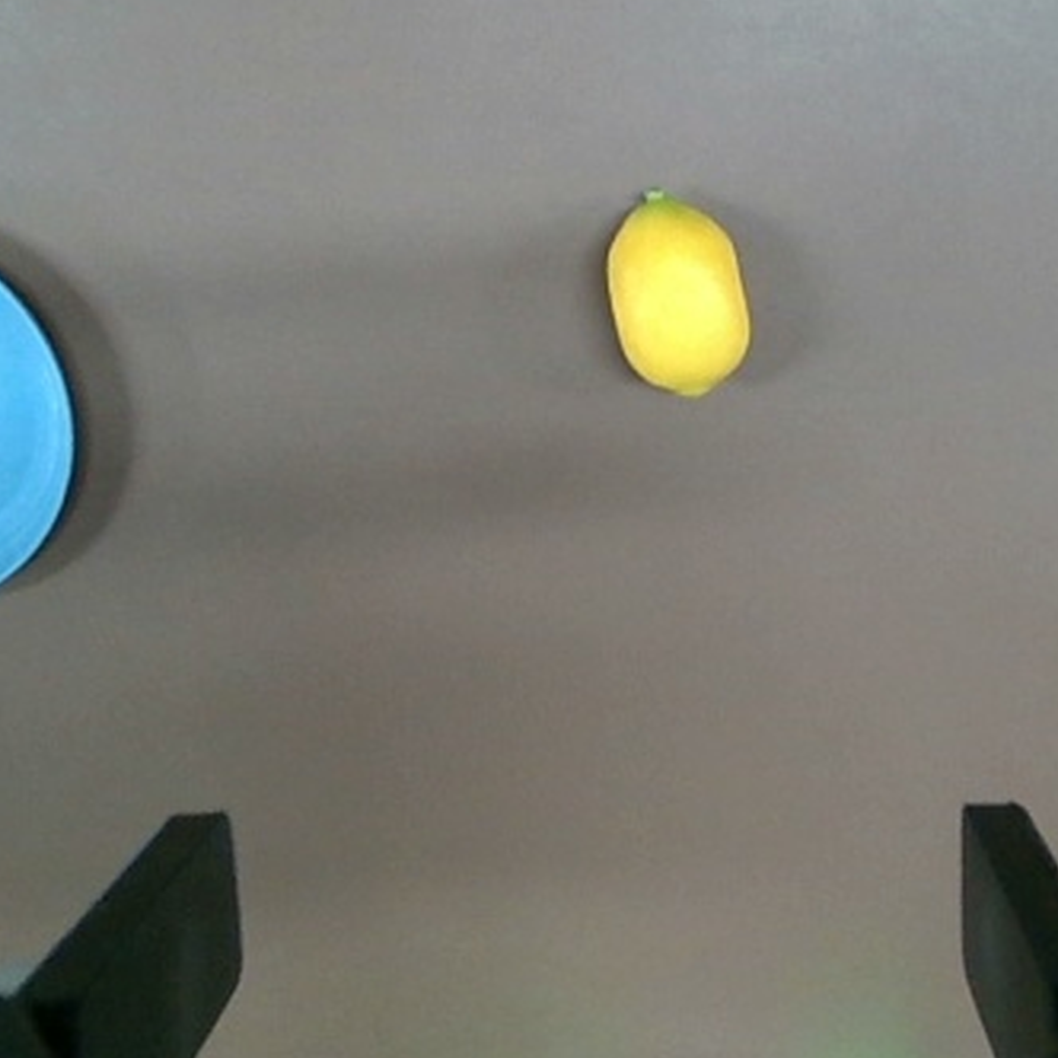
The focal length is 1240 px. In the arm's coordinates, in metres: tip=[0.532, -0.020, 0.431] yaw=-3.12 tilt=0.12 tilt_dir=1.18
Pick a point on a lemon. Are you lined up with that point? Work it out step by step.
Lemon: at (680, 294)
Spot straight below the gripper: (689, 322)
Error right in the image ≈ -0.004 m
Error up in the image ≈ 0.012 m
Image right, in the arm's axes = (cos(yaw), sin(yaw)) = (cos(-3.12), sin(-3.12)) = (-1.000, -0.022)
Image up, in the arm's axes = (-sin(yaw), cos(yaw)) = (0.022, -1.000)
Move = error right · image right + error up · image up = -0.004 · (-1.000, -0.022) + 0.012 · (0.022, -1.000) = (0.004, -0.012) m
Goal = tip + move = (0.532, -0.020) + (0.004, -0.012) = (0.536, -0.032) m
Length of the move = √(0.004² + (-0.012)²) = 0.013 m
Lined up (within 0.02 m)? 0.013 < 0.02, so yes
